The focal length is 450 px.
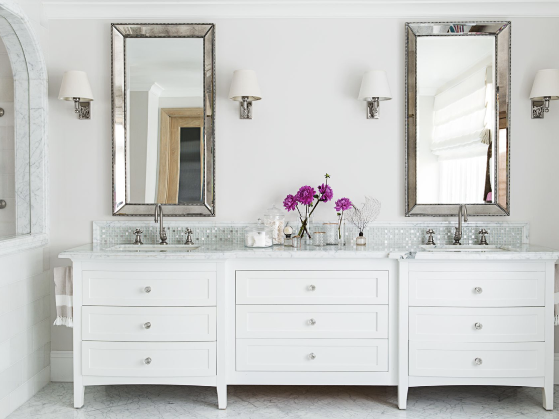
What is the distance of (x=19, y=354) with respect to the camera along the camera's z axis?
2.51 meters

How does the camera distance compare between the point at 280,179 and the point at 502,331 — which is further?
the point at 280,179

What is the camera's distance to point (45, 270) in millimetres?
2802

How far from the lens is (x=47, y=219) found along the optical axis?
9.16ft

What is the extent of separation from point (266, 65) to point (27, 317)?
6.75 ft

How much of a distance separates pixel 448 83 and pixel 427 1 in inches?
20.1

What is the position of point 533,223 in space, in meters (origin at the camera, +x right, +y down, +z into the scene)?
(1.58, 0.09, 2.82)

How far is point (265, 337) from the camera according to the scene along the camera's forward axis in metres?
2.41

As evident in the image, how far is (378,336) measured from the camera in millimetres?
2405

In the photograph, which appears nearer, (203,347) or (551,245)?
(203,347)

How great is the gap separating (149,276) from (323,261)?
917mm

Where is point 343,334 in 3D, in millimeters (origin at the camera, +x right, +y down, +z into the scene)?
(340, 663, 2400)

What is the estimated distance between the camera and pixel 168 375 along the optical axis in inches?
93.9

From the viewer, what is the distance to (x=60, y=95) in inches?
105

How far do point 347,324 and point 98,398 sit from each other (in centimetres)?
149

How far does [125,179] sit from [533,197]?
2539 millimetres

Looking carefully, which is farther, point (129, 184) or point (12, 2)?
point (129, 184)

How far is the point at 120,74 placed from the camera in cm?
280

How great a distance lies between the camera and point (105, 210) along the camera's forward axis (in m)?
2.86

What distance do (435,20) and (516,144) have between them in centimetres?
92

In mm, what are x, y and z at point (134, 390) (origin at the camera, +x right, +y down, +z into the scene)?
(-867, 1078, 2693)
